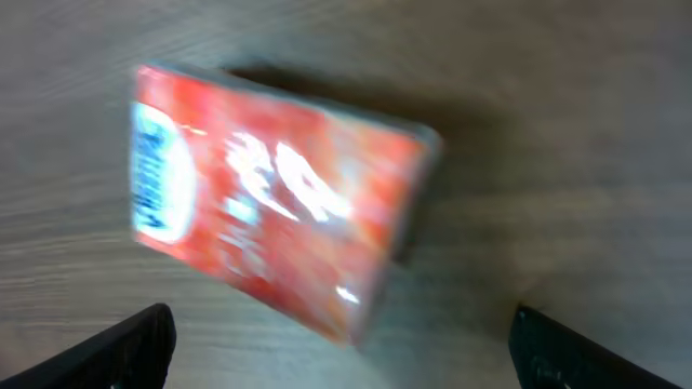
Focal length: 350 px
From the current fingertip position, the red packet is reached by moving 0.015 m left, 0.037 m up and 0.000 m forward.
